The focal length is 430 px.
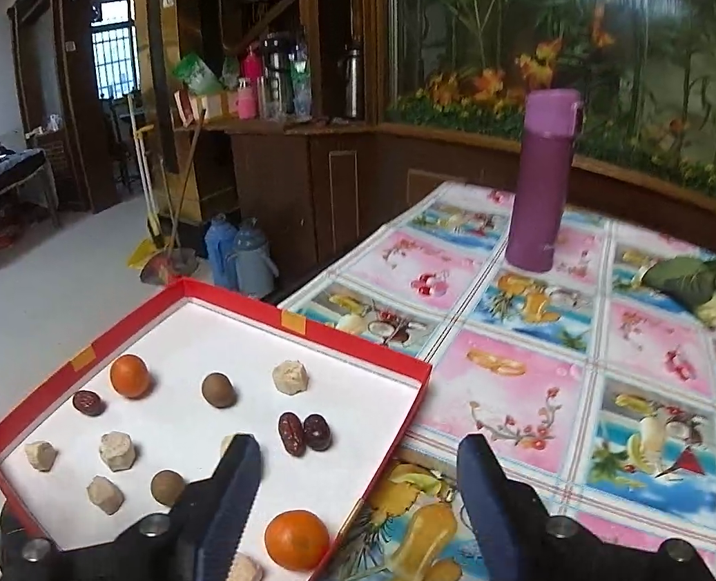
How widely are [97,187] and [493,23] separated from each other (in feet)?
10.987

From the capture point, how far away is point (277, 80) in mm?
1673

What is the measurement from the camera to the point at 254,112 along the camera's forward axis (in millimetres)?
1694

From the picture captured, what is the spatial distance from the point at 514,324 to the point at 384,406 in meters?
0.173

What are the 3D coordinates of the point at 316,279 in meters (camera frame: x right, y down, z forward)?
(-0.044, -0.012, 0.453)

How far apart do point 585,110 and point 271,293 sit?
1.407 metres

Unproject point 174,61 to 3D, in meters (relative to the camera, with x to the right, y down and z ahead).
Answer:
(-0.873, -1.134, 1.708)

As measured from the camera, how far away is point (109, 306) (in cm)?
186.6

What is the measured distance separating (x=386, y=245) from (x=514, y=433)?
29.9 cm

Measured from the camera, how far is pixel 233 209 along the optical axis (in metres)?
2.224

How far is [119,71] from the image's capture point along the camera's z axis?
13.983ft

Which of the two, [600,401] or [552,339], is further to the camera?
[552,339]

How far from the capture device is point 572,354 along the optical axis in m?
0.357

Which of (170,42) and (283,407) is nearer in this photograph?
(283,407)

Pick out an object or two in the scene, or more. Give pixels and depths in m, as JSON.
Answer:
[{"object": "fruit-print tablecloth", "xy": [638, 380], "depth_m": 0.322}, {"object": "purple flask", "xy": [545, 180], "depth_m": 0.433}]

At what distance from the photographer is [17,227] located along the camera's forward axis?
2.961 metres

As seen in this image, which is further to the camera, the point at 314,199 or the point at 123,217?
the point at 123,217

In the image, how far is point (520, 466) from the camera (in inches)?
10.19
